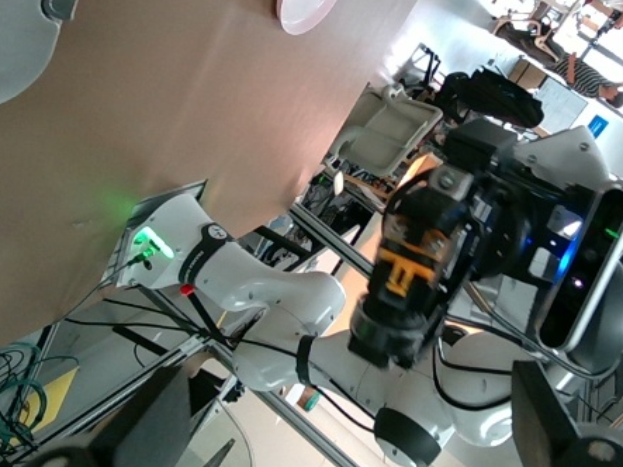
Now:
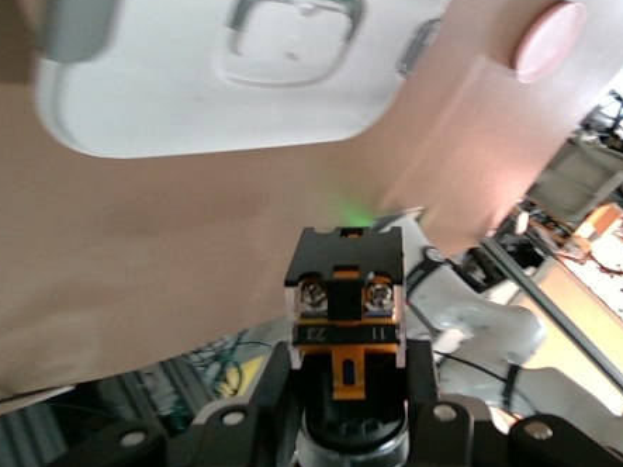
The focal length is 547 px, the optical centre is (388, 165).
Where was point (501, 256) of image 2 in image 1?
[311, 221]
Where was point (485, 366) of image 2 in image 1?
[277, 343]
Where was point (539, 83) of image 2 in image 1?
[314, 34]
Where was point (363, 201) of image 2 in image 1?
[117, 182]
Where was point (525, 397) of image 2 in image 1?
[319, 368]
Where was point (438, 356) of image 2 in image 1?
[230, 342]
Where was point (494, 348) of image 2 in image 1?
[287, 322]
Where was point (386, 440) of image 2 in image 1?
out of view
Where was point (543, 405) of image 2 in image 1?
[337, 374]
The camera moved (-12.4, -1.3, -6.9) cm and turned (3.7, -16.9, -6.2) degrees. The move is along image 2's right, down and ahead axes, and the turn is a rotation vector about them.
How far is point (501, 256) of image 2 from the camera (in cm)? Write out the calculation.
Match in image 1: (311, 221)
Lens distortion: small
Corrected for the turn = (311, 221) rotated by (-3.7, 16.9, 6.2) degrees = (466, 257)
Disparity in x = 466 − 501 = -35 px
Pixels from centre = 466 − 388 = 78 px
Depth = (focal length × move right − pixels from centre × move ahead) ÷ disparity = (547 × (-12.4) − 78 × (-6.9)) ÷ (-35) = (-6782.8 − (-538.2)) ÷ (-35) = -6244.6 ÷ (-35) = 178.4 cm
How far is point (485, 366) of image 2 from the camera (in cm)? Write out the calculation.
Match in image 1: (277, 343)
Lens distortion: small
Corrected for the turn = (277, 343) rotated by (-3.7, 16.9, 6.2) degrees = (419, 374)
Disparity in x = 419 − 485 = -66 px
Pixels from centre = 419 − 388 = 31 px
Depth = (focal length × move right − pixels from centre × move ahead) ÷ disparity = (547 × (-12.4) − 31 × (-6.9)) ÷ (-66) = (-6782.8 − (-213.9)) ÷ (-66) = -6568.9 ÷ (-66) = 99.5 cm
